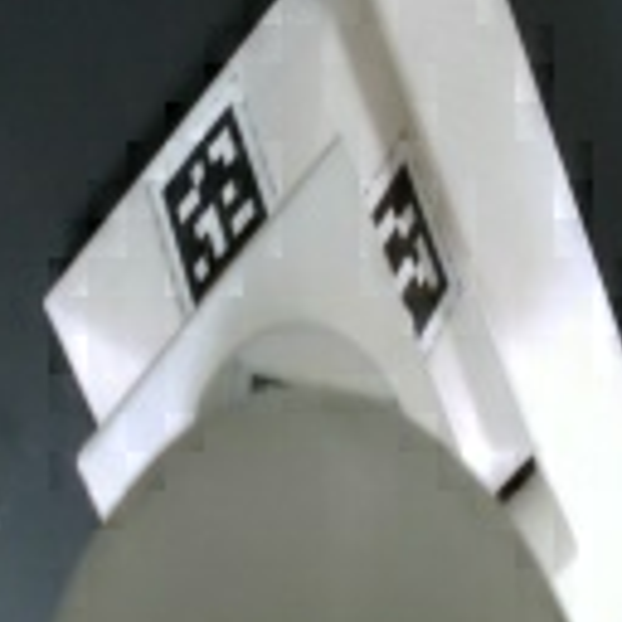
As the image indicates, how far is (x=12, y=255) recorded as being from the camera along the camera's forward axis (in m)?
0.189

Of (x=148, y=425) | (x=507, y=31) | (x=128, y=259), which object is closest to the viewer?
(x=148, y=425)

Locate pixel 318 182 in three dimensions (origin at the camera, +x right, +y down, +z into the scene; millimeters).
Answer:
(1, -12, 128)

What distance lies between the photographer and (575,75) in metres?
0.190

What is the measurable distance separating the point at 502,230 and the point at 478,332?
0.083 feet

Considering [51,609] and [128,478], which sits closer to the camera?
[128,478]

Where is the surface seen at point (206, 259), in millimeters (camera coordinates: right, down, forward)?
(-23, -6, 171)

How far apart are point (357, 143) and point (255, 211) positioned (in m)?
0.024

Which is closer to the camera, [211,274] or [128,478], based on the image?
[128,478]

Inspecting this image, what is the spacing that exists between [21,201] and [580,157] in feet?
0.449

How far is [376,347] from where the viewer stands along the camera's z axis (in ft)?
0.432

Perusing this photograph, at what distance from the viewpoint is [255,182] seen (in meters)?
0.171

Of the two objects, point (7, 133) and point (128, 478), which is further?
point (7, 133)

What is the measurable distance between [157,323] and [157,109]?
1.24 inches

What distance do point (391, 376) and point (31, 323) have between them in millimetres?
103

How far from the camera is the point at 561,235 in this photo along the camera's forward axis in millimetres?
162

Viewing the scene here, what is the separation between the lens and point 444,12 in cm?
15.6

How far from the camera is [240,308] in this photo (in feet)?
0.426

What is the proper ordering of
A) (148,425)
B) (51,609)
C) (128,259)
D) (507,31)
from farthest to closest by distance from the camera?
(51,609) > (128,259) > (507,31) > (148,425)

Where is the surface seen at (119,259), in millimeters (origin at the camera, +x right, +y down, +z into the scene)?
(-45, -7, 179)

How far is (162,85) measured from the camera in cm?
18.6

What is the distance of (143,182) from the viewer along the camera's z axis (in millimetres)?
179

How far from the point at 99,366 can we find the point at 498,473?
98 millimetres
